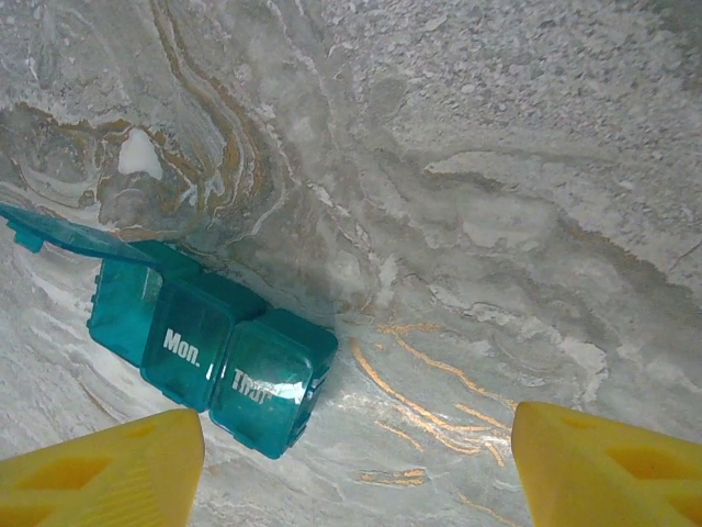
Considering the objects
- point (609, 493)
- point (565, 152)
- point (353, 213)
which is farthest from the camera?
point (353, 213)

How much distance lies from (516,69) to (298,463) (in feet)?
0.486

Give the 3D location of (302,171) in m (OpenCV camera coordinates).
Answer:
(-0.016, -0.030, 0.139)

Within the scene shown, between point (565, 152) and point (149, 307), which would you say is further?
point (149, 307)

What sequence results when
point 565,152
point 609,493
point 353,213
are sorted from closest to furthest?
1. point 609,493
2. point 565,152
3. point 353,213

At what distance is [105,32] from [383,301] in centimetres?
14.3

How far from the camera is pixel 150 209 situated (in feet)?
0.536

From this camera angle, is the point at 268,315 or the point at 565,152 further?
the point at 268,315

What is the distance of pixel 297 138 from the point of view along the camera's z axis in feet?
0.453

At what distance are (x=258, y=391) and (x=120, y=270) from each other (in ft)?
0.208

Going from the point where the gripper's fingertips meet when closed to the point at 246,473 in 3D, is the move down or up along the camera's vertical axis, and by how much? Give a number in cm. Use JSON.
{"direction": "down", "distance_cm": 4.7}

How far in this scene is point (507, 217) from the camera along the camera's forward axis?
12.0 cm

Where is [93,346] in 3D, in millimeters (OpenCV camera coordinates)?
(-113, 36, 186)

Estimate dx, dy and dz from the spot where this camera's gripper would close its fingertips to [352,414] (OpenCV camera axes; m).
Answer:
(-0.001, 0.016, 0.054)

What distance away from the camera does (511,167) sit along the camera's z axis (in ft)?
0.387

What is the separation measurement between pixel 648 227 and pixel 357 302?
8.4 centimetres

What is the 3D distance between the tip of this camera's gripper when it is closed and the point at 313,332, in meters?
0.049

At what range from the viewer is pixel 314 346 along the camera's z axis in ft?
0.427

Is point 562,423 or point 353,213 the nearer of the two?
point 562,423

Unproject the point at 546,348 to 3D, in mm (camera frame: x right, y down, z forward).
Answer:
(56, 24, 122)

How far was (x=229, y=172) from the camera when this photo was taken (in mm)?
149

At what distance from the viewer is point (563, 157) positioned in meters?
0.113

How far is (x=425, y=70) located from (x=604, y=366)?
3.81 inches

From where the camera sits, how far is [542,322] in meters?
0.121

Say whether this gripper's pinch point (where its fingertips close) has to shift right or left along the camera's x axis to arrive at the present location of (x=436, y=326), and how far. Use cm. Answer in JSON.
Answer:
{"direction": "right", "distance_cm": 2.5}

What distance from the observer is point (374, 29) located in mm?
124

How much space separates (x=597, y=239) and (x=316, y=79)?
9.4cm
